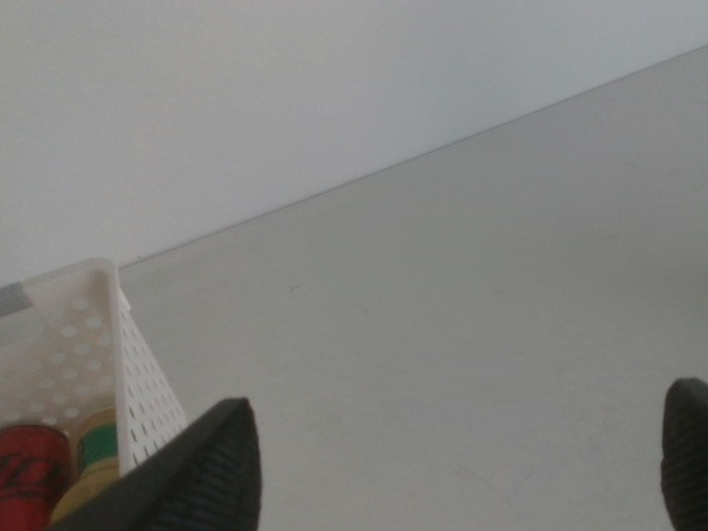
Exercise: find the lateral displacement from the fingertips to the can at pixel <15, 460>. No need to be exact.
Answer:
259 mm to the left
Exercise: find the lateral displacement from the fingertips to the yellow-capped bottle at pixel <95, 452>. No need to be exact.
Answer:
216 mm to the left
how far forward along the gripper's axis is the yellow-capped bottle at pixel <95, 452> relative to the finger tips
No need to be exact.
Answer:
239 mm
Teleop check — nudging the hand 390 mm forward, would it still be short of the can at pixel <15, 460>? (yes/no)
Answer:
No
